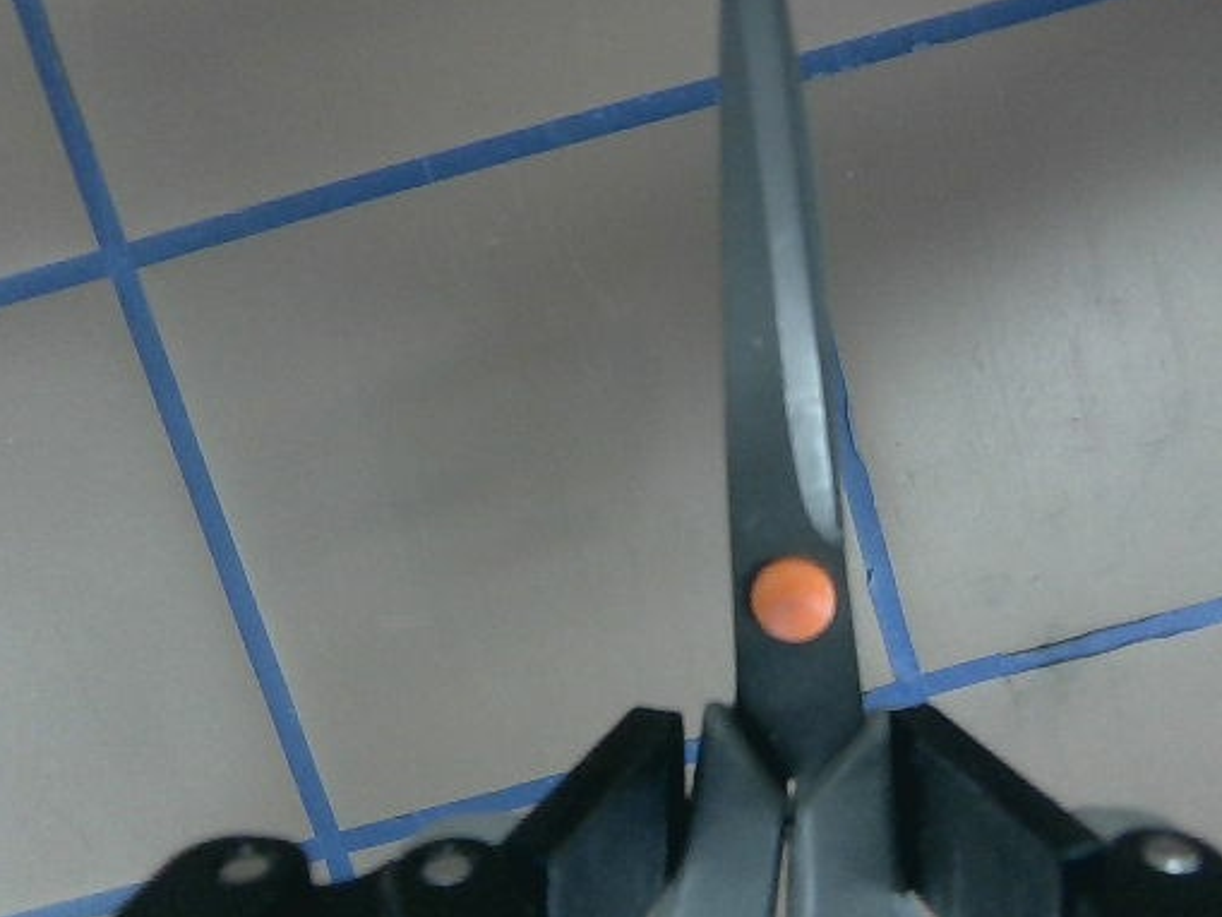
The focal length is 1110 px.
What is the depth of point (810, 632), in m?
0.130
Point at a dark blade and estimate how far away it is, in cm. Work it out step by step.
Position in the image: (798, 690)
Opposite edges: (725, 340), (828, 331)
Size in the image = √((828 − 725)² + (340 − 331)²) = 103 px
Real size ≈ 1.2 cm
Distance = focal length × real size / size in the image = 1110 × 1.2 / 103 = 12.9 cm
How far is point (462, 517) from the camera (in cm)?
41.7
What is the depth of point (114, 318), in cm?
40.7
